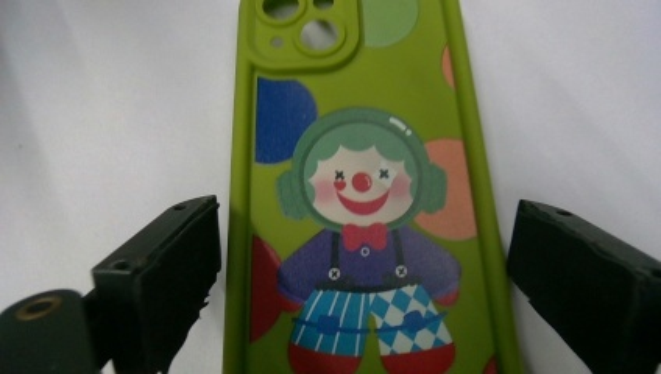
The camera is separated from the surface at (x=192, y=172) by 0.112 m.
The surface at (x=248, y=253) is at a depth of 0.094 m.
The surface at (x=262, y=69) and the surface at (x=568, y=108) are 0.102 m apart.
